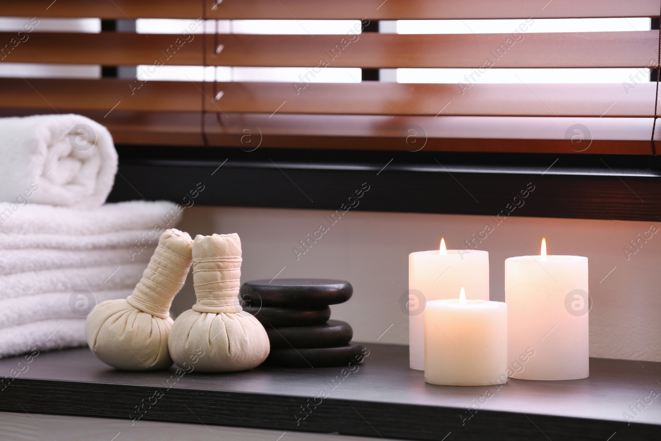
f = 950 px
estimated depth of the herbal compress bag at (142, 311) ... 763 mm
bigger (the herbal compress bag at (142, 311) or the black smooth massage stone at (296, 292)) ... The herbal compress bag
width (the white pillar candle at (547, 316)) ... 61 mm
required jaw opening for the stack of black spa stone at (301, 320) ... 109 mm
real length of the white pillar candle at (547, 316) ... 108 mm
